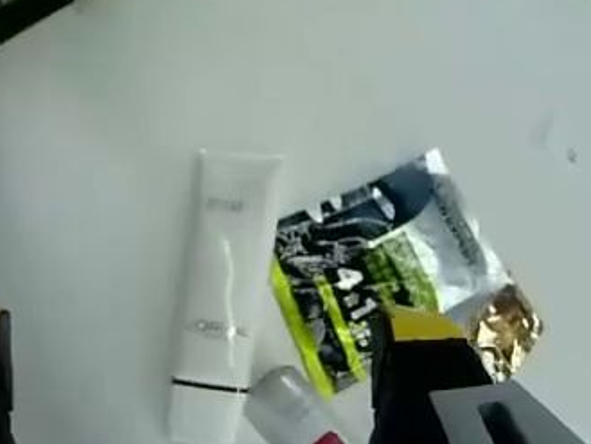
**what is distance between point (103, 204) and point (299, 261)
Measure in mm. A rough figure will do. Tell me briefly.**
~136 mm

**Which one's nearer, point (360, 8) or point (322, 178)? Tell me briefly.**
The closer one is point (322, 178).

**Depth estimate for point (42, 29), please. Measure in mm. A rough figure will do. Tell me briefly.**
I'd estimate 283 mm.

